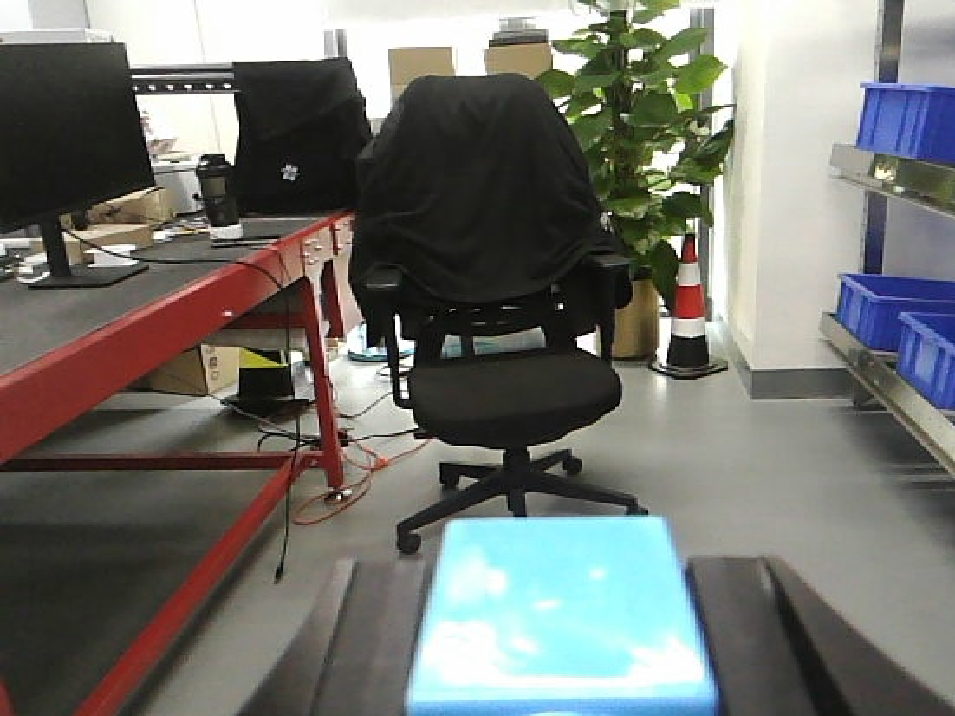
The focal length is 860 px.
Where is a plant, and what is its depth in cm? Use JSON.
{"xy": [636, 117], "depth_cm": 297.5}
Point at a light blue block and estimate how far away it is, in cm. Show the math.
Position in the image: (564, 692)
Edges: (413, 674), (709, 674)
Span in the image = 709 - 413 = 296 px
Physical span: about 2.7 cm
Depth = focal length * physical span / span in the image = 860 * 2.7 / 296 = 7.8 cm
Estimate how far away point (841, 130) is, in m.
2.595
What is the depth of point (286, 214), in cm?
254.3
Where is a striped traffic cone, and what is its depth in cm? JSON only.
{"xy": [687, 354], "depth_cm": 317.6}
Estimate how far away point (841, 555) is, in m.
2.020
